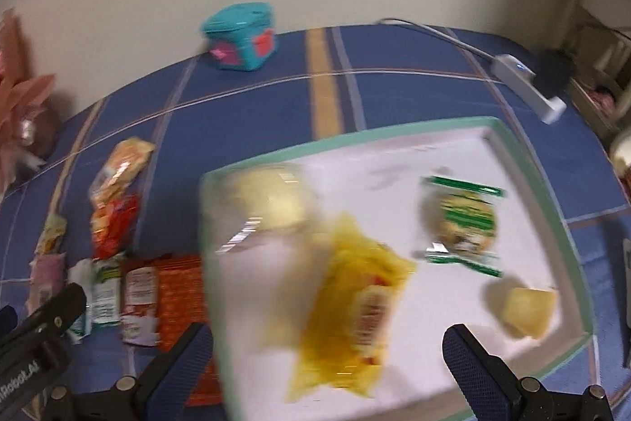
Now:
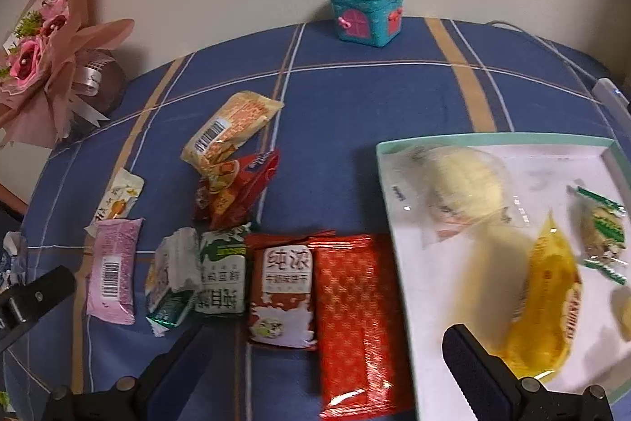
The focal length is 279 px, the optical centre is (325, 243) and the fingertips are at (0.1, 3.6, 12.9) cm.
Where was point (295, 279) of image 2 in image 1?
[146, 293]
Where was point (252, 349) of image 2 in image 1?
[129, 348]
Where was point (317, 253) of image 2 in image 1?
[158, 272]
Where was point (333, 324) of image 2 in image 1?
[169, 327]
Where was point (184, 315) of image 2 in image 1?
[89, 326]
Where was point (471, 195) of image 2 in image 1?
[255, 211]
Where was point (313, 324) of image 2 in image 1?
[158, 327]
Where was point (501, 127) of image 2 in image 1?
[347, 130]
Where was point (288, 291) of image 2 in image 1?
[142, 303]
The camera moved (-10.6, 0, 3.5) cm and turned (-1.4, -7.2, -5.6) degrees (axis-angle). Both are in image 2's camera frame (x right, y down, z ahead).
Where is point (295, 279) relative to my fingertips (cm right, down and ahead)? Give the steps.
Same point in image 1: (146, 293)
Lens distortion: too large to triangulate
Depth ≈ 17.4 cm
Right of the camera = (x - centre x) · depth / focal length = (295 - 325) · 17.4 / 279 = -1.9 cm
Down from the camera = (y - centre y) · depth / focal length = (279 - 243) · 17.4 / 279 = 2.2 cm
From the fingertips = (right, down, depth) - fingertips = (-1.9, 2.2, 17.4) - (0.1, 3.6, 12.9) = (-2.0, -1.4, 4.5) cm
Between the fingers? no
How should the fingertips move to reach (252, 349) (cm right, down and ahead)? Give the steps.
Same point in image 1: (129, 348)
Lens distortion: too large to triangulate
Depth ≈ 18.4 cm
Right of the camera ≈ -5.2 cm
Down from the camera ≈ 7.6 cm
From the fingertips = (right, down, depth) - fingertips = (-5.2, 7.6, 18.4) - (0.1, 3.6, 12.9) = (-5.3, 4.0, 5.5) cm
Between the fingers? no
